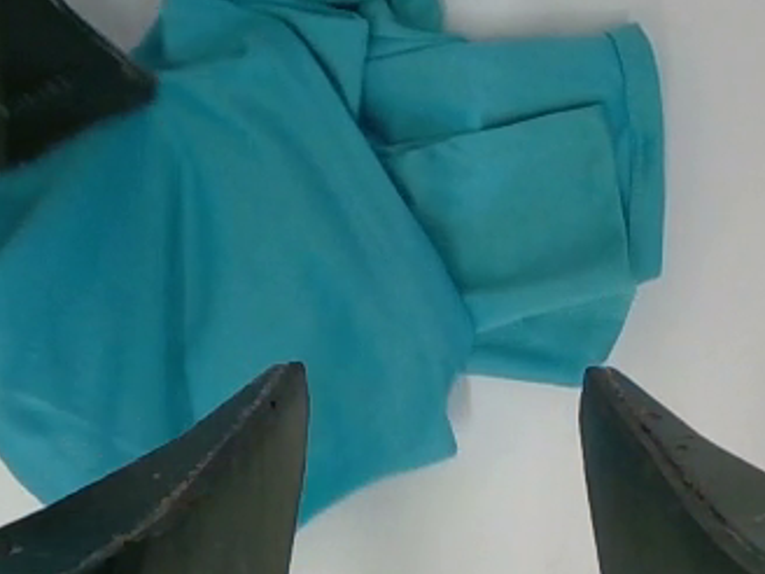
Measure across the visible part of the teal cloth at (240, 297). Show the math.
Actual size ≈ 26.1 cm
Endpoints: (26, 487), (531, 40)
Size in pixels = √((531 − 26)² + (487 − 40)²) = 674 px
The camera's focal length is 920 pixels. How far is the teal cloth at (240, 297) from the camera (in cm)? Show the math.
Depth = focal length × actual size ÷ size in pixels = 920 × 26.1 ÷ 674 = 35.6 cm
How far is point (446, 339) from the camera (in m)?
0.364
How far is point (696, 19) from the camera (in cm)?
38.2
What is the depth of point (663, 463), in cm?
10.0
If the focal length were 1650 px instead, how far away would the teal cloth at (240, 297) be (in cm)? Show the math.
Depth = focal length × actual size ÷ size in pixels = 1650 × 26.1 ÷ 674 = 63.9 cm
